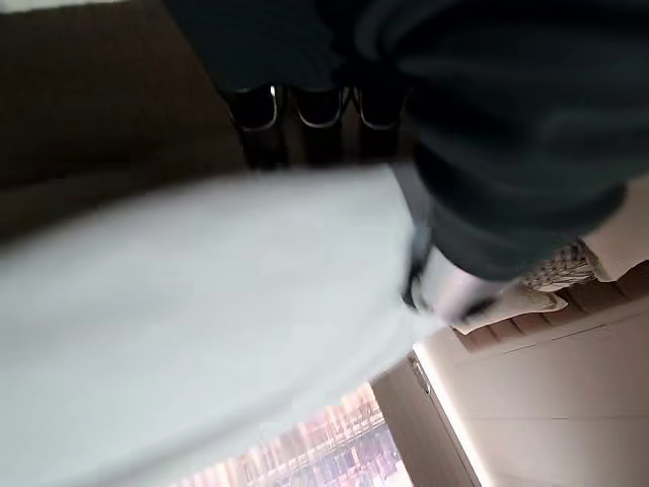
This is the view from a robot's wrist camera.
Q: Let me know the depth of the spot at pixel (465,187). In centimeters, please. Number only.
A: 10.0
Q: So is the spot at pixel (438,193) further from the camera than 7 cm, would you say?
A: yes
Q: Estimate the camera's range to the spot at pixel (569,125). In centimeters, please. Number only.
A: 7.1
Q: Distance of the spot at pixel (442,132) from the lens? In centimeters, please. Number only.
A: 8.8
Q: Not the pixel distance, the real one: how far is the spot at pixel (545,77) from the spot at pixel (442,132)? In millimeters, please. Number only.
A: 27
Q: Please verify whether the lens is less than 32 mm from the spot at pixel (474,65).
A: no
